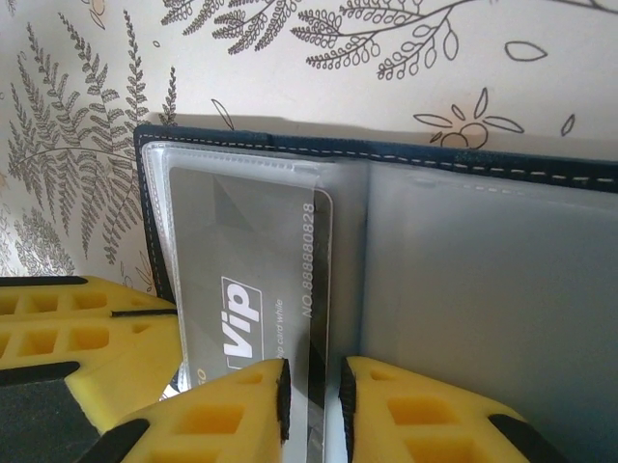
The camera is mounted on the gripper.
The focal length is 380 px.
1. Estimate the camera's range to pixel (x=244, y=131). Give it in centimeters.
That's 10.2 cm.
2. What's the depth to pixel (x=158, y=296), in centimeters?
Maybe 14.3 cm.
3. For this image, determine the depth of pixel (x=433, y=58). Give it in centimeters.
Maybe 7.1 cm.
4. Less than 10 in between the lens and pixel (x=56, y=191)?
yes
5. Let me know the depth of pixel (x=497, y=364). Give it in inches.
2.8 in, roughly.
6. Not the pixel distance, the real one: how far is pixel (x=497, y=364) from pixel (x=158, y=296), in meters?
About 0.118 m apart.
